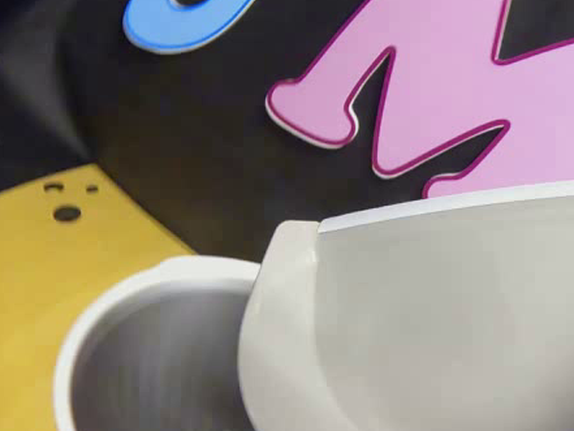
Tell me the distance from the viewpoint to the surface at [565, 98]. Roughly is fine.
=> About 0.30 m.
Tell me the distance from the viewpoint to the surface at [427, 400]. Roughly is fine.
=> About 0.14 m.
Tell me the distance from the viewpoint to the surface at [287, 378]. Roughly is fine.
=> About 0.15 m.
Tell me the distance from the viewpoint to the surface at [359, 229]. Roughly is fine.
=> About 0.19 m.
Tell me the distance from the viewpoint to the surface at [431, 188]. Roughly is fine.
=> About 0.40 m.
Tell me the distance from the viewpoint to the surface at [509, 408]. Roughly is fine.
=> About 0.12 m.
